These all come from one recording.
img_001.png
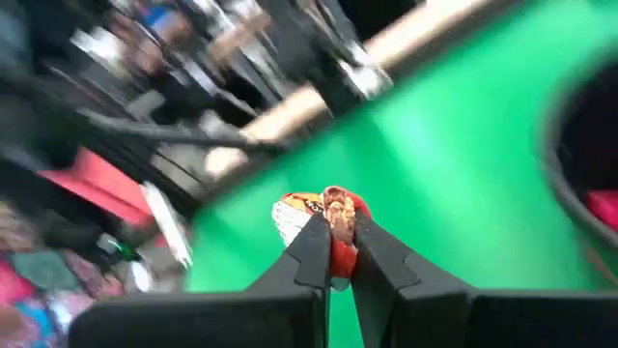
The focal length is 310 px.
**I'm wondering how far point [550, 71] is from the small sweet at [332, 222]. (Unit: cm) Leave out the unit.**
43.3

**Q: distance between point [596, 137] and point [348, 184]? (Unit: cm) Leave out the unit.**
29.8

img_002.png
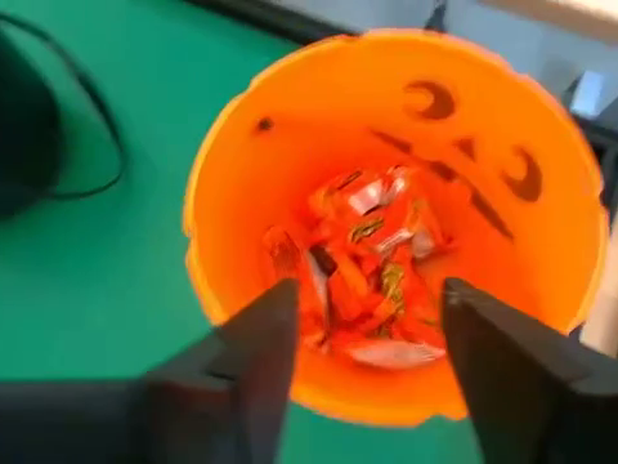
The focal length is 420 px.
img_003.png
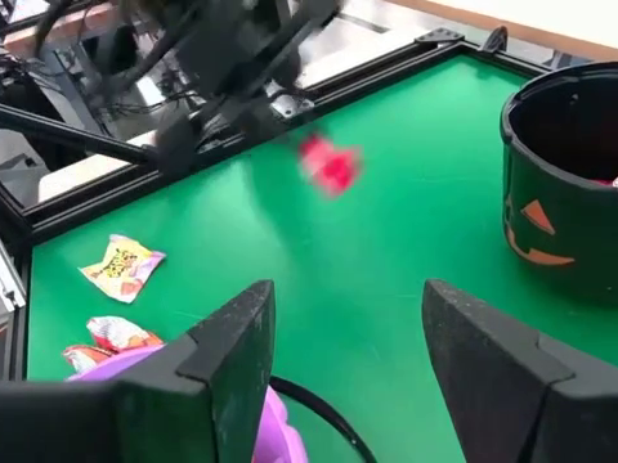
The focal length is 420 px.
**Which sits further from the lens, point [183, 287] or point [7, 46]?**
point [7, 46]

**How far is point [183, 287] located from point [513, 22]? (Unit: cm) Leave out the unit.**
66.1

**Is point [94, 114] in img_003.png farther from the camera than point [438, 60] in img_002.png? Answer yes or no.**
yes

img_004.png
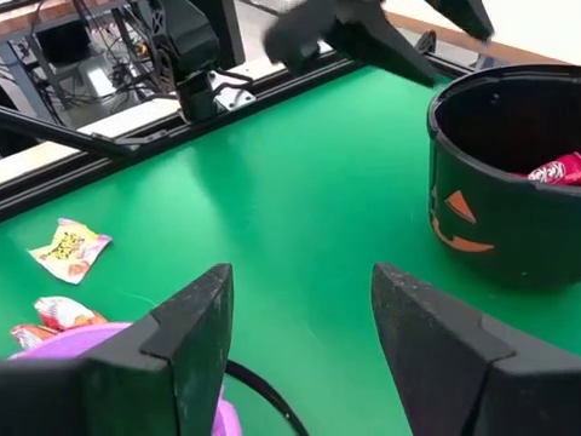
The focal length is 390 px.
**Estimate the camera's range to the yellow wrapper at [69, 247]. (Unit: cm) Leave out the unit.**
46.0

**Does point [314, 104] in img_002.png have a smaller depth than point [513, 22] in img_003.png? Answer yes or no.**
yes

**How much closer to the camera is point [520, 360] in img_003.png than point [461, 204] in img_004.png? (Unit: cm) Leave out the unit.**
24.4

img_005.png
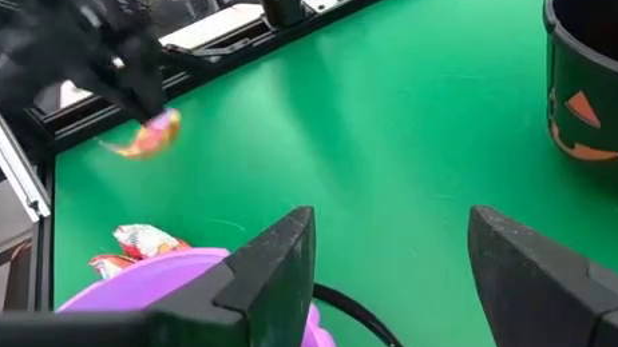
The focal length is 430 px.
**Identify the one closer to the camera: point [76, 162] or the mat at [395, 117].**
mat at [395, 117]

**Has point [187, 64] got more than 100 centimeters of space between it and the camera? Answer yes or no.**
no

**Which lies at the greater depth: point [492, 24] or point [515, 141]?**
point [492, 24]

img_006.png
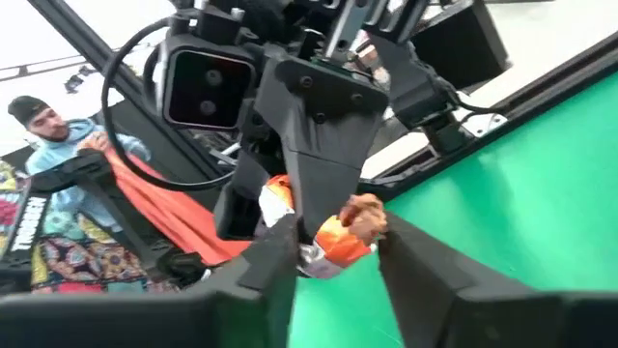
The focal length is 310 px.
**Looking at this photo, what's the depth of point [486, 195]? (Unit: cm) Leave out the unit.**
41.2

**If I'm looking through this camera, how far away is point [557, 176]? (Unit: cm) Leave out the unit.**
36.5

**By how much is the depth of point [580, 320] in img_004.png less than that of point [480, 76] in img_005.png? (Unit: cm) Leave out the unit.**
12.4

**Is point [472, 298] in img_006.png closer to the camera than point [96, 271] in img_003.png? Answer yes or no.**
yes

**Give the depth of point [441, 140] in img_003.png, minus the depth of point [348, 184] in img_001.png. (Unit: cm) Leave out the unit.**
7.4

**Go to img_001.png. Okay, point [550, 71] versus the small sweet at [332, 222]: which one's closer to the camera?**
small sweet at [332, 222]

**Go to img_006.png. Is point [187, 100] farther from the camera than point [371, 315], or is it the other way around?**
point [371, 315]

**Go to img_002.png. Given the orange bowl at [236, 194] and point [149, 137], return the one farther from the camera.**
point [149, 137]

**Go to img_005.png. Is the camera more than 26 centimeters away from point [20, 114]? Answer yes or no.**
yes

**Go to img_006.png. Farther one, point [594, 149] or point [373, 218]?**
point [594, 149]

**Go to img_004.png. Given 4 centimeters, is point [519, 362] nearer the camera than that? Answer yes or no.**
no

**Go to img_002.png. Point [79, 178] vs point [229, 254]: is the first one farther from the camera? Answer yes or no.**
yes

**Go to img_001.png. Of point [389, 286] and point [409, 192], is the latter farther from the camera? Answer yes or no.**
yes

